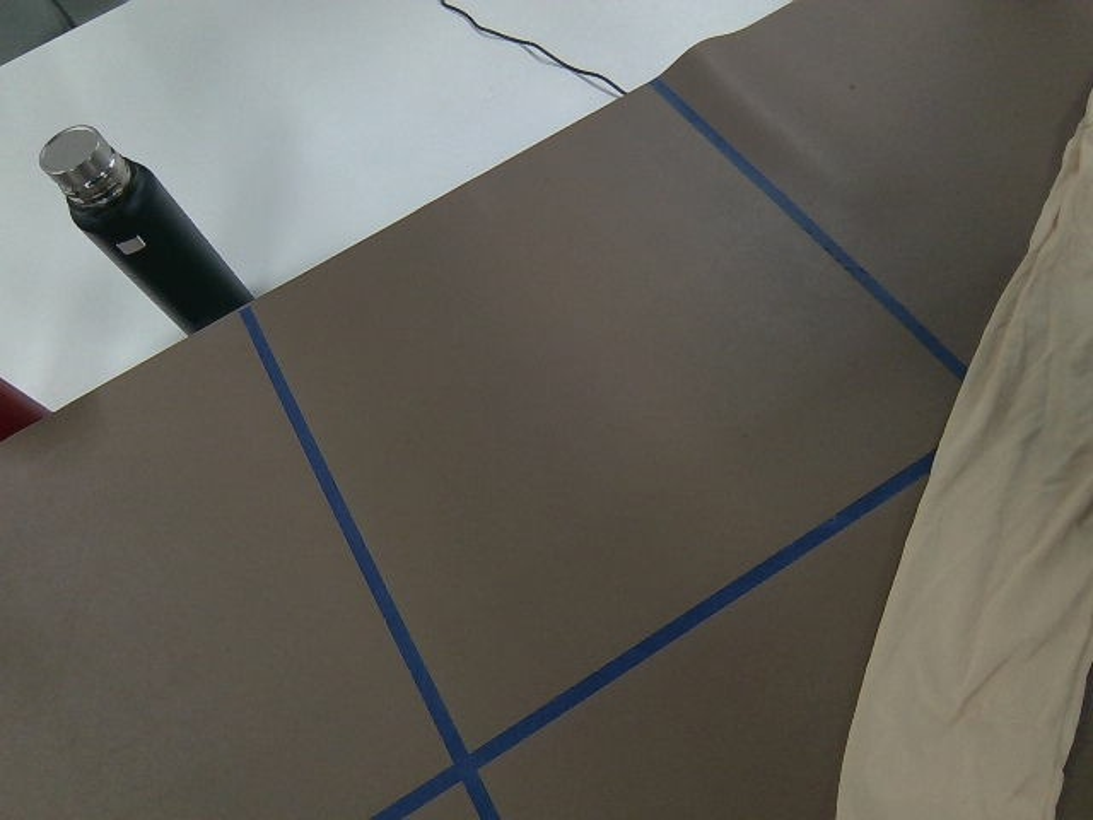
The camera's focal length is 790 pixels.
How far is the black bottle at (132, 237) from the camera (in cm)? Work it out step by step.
Real size ≈ 6.6 cm
Edge pixels: (111, 259), (171, 199)
Size in the image = √((171 − 111)² + (259 − 199)²) = 85 px
Distance = focal length × real size / size in the image = 790 × 6.6 / 85 = 61.3 cm
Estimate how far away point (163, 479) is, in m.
0.580
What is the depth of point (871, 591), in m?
0.472
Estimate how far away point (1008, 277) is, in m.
0.554
